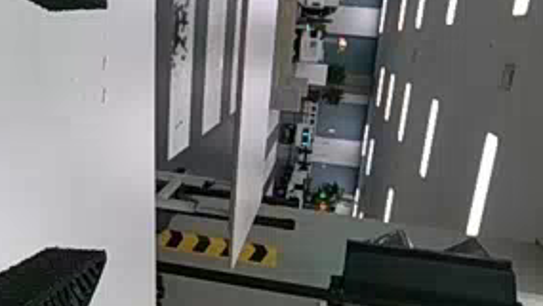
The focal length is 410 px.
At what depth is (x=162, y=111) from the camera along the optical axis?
255.6 cm

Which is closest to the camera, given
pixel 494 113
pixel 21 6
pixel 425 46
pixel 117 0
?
pixel 21 6

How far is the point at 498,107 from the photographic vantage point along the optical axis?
4.168 metres

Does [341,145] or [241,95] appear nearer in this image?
[241,95]

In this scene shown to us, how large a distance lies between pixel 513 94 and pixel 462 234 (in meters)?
1.640

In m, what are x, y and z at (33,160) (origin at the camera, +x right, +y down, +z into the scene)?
(-0.216, 0.007, 0.369)

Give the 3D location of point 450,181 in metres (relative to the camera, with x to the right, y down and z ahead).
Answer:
(2.314, 0.364, 5.427)

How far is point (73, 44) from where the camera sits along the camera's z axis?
1.311ft

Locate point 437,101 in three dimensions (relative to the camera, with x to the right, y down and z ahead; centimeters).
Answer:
(258.0, -81.0, 646.5)

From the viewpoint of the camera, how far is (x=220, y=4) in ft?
11.225

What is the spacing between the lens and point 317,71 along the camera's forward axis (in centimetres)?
1083.5

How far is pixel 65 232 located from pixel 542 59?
3937 millimetres

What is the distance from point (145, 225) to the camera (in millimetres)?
647

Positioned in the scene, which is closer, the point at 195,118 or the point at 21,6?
the point at 21,6

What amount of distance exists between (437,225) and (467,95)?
1.824m

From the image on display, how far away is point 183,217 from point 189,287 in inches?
18.54

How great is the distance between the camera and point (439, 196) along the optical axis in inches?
229.99

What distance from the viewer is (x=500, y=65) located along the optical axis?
4240 mm

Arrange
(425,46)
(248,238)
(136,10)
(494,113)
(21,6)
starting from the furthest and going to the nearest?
(425,46) → (494,113) → (248,238) → (136,10) → (21,6)

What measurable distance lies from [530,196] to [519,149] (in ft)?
1.625

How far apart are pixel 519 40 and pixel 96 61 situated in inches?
170.61

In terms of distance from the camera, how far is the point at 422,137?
722.2 cm

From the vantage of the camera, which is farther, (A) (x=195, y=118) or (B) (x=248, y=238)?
(A) (x=195, y=118)
